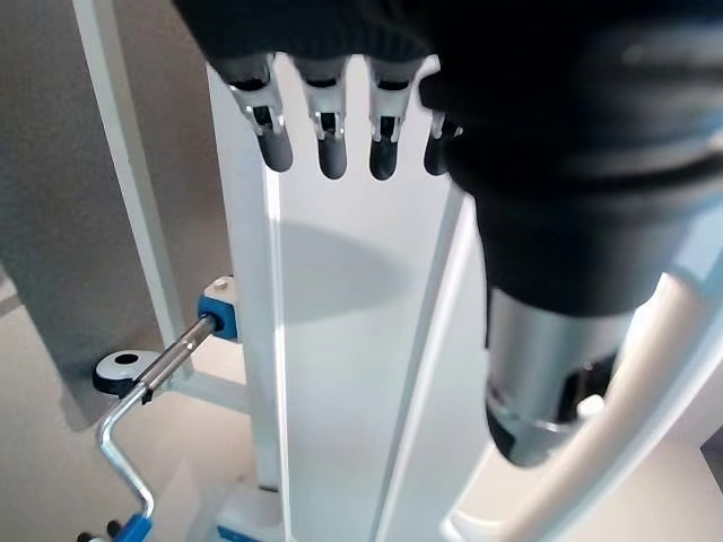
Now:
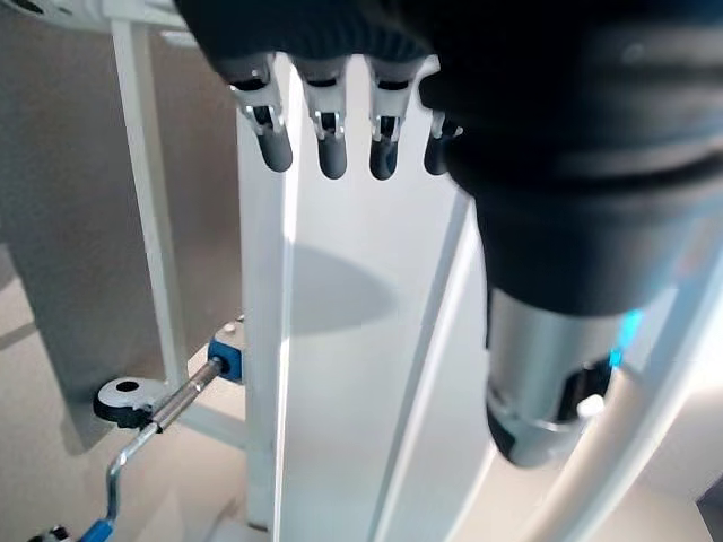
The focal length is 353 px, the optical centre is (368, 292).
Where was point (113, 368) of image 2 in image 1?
[110, 342]
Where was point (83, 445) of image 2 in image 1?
[86, 420]
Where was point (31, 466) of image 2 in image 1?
[34, 444]
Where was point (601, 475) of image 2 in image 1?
[631, 417]
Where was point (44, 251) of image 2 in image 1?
[19, 218]
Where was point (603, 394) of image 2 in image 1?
on the gripper
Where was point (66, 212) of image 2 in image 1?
[37, 175]
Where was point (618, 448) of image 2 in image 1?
[651, 386]
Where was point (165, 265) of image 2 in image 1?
[148, 227]
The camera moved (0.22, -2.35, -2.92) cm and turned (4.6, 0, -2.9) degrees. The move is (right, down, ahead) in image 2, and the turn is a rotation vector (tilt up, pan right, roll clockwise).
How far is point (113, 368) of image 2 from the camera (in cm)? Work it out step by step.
Same point in image 1: (110, 342)
Lens distortion: small
Without the rotation = (110, 342) rotated by (-4.6, 0, 2.9) degrees = (104, 358)
Parallax in y = 358 - 368 = -10 px
Pixels from centre = 358 - 292 = 66 px
Depth = (focal length * move down - pixels from centre * move ahead) / parallax = (353 * (-2.35) - 66 * (-2.92)) / (-10) = (-829.55 - (-192.72)) / (-10) = -636.83 / (-10) = 63.7 cm
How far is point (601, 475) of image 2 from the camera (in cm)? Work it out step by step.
Same point in image 1: (631, 417)
Lens distortion: small
Without the rotation = (631, 417) rotated by (-4.6, 0, 2.9) degrees = (632, 464)
Parallax in x = 632 - 601 = 31 px
Pixels from centre = 632 - 368 = 264 px
Depth = (focal length * move right - pixels from centre * move ahead) / parallax = (353 * 0.22 - 264 * (-2.92)) / 31 = (77.66 - (-770.88)) / 31 = 848.54 / 31 = 27.4 cm
